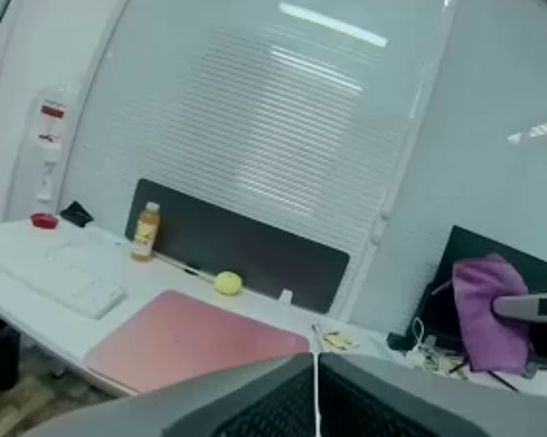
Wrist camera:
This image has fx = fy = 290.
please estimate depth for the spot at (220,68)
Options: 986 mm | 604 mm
986 mm

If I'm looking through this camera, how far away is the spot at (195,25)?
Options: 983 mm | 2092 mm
983 mm

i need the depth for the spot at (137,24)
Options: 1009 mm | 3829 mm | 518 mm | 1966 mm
1009 mm

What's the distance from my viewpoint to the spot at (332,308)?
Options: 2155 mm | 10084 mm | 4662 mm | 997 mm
997 mm

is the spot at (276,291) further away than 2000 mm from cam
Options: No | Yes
No

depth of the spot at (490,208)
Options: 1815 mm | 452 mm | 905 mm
905 mm

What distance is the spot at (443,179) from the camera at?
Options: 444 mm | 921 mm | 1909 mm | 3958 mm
921 mm

